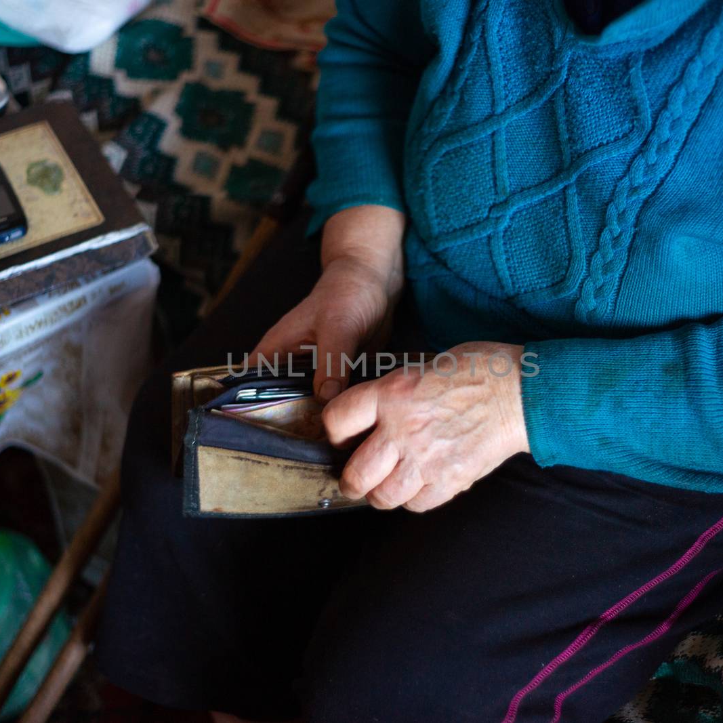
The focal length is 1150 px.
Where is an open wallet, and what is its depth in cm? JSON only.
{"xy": [253, 444], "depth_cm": 70.2}
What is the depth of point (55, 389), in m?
0.947
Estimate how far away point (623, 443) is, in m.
0.705
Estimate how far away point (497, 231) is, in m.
0.756
